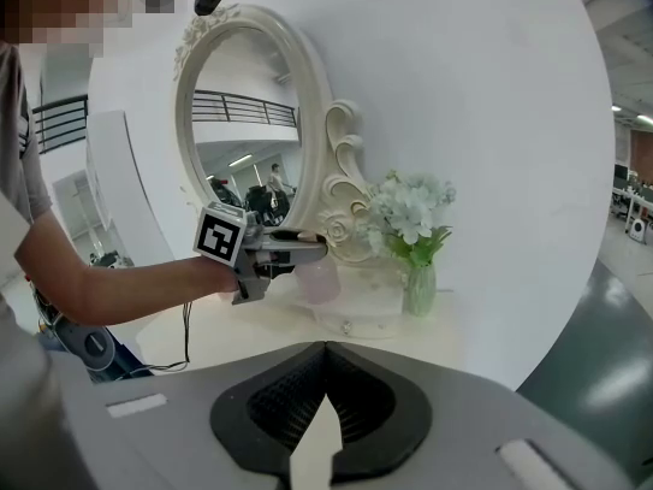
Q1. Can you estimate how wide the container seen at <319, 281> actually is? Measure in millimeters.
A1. 68

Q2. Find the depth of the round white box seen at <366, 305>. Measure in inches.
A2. 12.8

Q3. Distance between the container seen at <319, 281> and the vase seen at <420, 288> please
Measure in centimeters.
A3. 18.6

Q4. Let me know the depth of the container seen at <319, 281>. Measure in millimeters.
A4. 294

